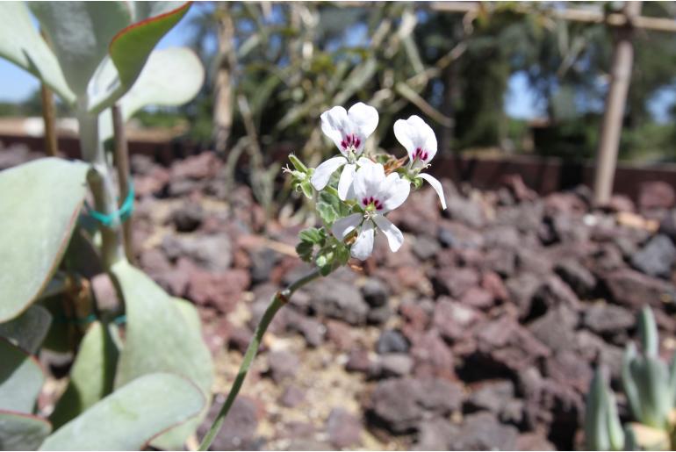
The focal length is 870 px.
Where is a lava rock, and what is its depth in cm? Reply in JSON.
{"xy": [338, 301], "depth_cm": 78.9}
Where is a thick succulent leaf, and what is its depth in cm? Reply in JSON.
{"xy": [88, 375], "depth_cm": 57.7}
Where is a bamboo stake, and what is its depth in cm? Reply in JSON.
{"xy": [123, 175], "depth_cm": 60.3}
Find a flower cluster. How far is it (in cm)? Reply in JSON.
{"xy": [363, 183], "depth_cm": 40.2}
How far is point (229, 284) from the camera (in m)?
0.80
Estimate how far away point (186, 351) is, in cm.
56.7
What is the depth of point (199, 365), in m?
0.57
